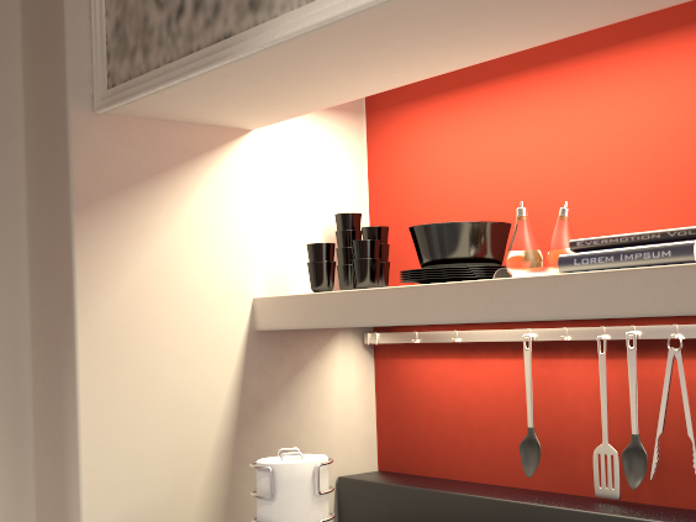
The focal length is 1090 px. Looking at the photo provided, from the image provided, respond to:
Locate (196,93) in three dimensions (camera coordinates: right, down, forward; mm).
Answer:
(-314, -351, 2359)

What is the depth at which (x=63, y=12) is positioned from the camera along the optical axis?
8.35 feet

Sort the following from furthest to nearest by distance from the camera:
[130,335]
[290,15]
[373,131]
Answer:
[373,131] → [130,335] → [290,15]

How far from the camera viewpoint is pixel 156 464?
8.46 ft

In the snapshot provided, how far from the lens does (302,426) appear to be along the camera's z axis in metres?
2.82

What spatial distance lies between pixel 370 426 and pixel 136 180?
35.7 inches

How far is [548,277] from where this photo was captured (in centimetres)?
195

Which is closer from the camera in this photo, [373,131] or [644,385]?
[644,385]

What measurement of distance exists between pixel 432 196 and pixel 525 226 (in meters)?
0.61

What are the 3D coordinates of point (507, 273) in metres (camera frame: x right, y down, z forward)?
(0.33, 0.03, 2.26)

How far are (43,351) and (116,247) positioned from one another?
31 cm

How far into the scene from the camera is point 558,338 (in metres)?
2.37

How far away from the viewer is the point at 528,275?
6.98 ft

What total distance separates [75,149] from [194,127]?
305 millimetres

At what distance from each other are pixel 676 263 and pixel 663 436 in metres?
0.55

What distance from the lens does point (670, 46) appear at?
219cm

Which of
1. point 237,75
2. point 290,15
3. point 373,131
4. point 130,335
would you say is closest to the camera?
point 290,15

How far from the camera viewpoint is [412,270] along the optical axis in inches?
94.0

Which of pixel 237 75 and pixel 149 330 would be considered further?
pixel 149 330

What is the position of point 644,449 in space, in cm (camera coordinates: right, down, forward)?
(60, 38, 216)

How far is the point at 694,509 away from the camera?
212 cm

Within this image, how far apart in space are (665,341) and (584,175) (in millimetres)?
418

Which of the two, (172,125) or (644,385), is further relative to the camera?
(172,125)
